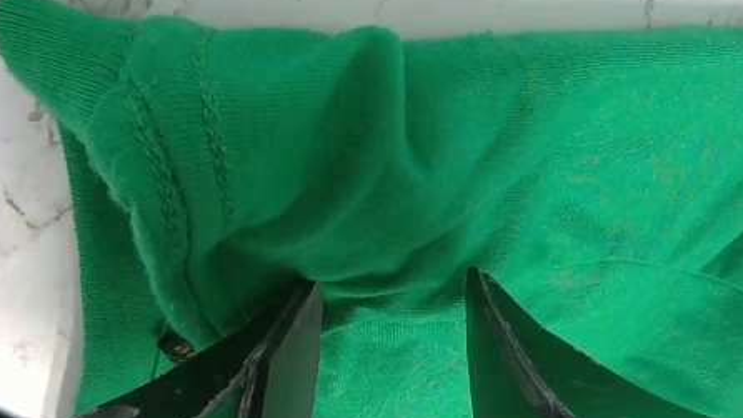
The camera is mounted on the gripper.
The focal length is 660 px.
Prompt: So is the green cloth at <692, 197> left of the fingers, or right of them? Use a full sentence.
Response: Compared with the jaws, the green cloth at <692, 197> is off to the right.

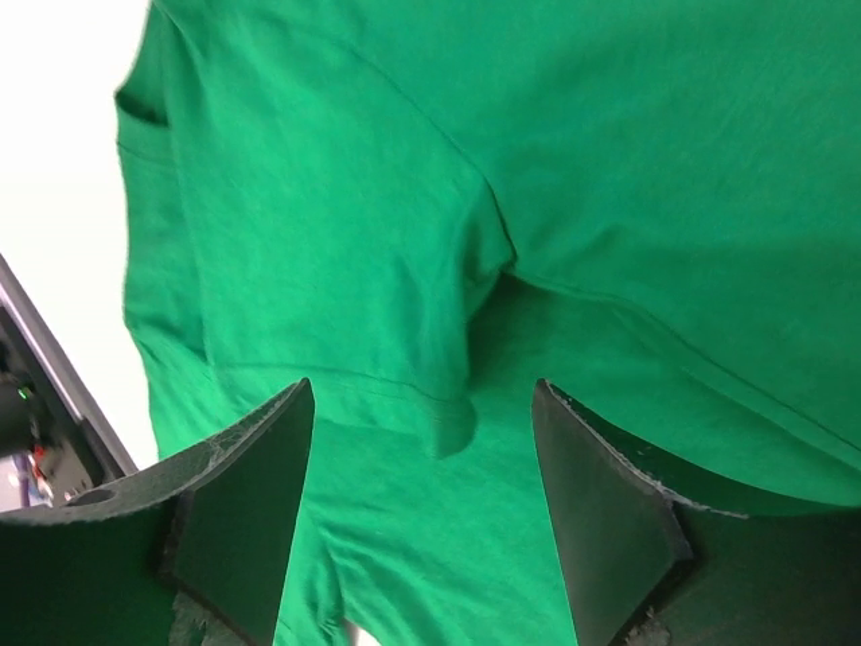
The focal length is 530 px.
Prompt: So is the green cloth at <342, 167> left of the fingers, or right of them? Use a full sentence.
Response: Compared with the jaws, the green cloth at <342, 167> is off to the left.

